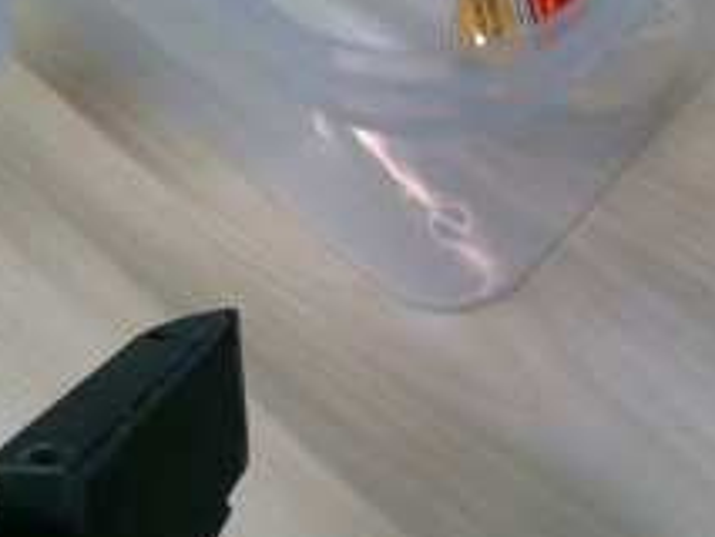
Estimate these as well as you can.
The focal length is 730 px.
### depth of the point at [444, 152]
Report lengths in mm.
About 229 mm

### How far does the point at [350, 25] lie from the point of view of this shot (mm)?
About 257 mm

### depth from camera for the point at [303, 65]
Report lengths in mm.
About 251 mm

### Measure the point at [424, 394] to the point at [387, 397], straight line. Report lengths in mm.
About 10 mm

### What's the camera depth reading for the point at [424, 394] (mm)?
About 196 mm

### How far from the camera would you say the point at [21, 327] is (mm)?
About 223 mm

